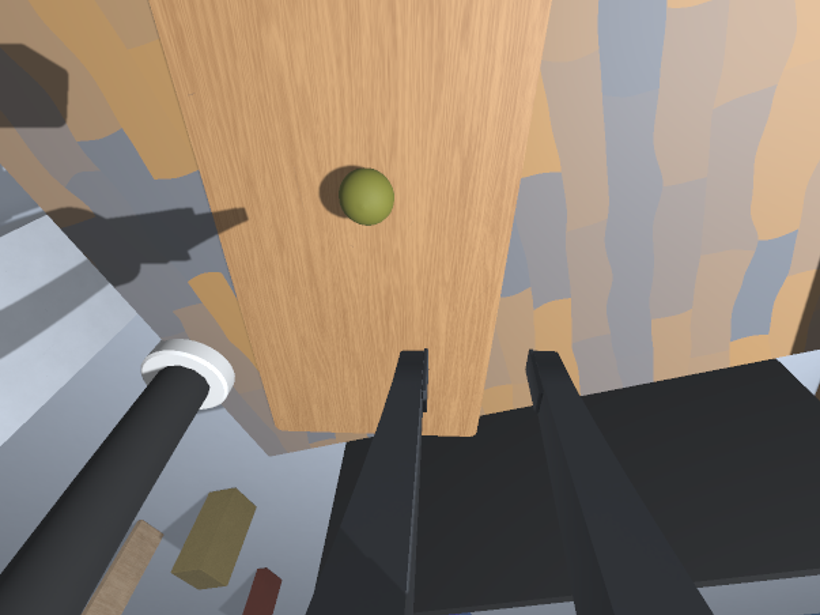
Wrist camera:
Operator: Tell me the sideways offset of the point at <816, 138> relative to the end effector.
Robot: right: 27.5 centimetres
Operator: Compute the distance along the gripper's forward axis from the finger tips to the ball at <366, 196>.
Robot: 19.6 centimetres
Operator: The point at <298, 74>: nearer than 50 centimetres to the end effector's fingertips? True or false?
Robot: true
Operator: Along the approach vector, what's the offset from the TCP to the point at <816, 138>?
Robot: 24.7 centimetres
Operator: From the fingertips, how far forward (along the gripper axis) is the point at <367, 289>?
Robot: 23.4 centimetres
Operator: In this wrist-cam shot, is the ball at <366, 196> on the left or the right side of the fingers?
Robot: left
